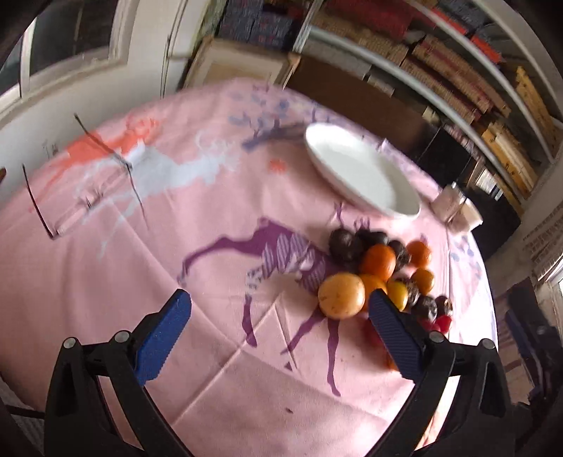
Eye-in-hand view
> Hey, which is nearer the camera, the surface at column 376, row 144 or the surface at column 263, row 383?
The surface at column 263, row 383.
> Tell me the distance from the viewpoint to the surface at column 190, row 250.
~0.186 metres.
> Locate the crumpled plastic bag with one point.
Not in the image.
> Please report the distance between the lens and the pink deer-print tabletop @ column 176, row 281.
~0.163 metres.
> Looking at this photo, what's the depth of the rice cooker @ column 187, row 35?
Not found.
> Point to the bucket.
Not visible.
